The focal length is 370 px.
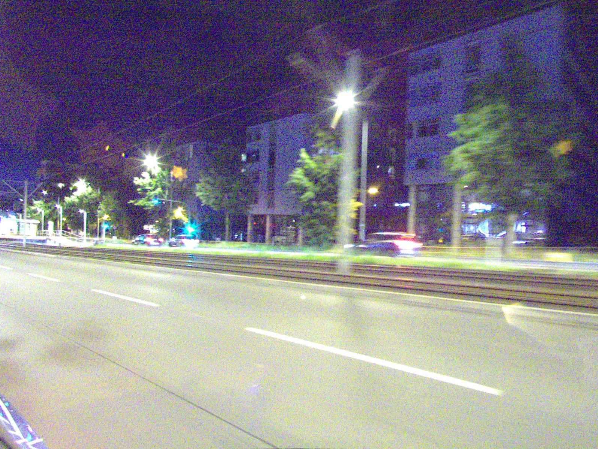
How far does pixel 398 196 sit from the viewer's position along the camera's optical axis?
2313 inches

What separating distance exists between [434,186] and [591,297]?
1323 inches

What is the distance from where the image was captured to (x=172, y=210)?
53440 mm

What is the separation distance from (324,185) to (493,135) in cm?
1696

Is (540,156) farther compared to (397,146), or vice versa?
(397,146)

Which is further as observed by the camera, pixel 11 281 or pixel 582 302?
pixel 11 281

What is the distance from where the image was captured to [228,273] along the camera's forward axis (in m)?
12.1

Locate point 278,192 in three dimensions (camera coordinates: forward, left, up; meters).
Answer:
(56.40, 3.13, 4.72)

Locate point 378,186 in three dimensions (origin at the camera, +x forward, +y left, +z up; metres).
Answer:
(69.03, -14.75, 6.82)

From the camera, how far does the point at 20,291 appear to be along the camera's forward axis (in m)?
9.18

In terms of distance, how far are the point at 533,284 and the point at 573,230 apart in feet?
124

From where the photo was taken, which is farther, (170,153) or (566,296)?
(170,153)

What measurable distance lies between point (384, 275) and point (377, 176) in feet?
183

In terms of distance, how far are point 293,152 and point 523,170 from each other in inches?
1423

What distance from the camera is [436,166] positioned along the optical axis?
38.5 m

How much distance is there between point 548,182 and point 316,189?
1724 centimetres

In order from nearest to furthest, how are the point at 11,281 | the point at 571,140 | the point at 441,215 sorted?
the point at 11,281 → the point at 571,140 → the point at 441,215

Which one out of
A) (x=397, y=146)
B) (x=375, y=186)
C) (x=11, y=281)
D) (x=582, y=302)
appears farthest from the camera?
(x=397, y=146)

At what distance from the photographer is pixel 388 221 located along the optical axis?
5052 centimetres

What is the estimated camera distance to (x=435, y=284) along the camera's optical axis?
9297mm

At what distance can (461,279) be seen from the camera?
10709mm

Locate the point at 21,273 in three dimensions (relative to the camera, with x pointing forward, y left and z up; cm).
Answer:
(1363, 1010, -174)

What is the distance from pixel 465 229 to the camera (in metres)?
37.2
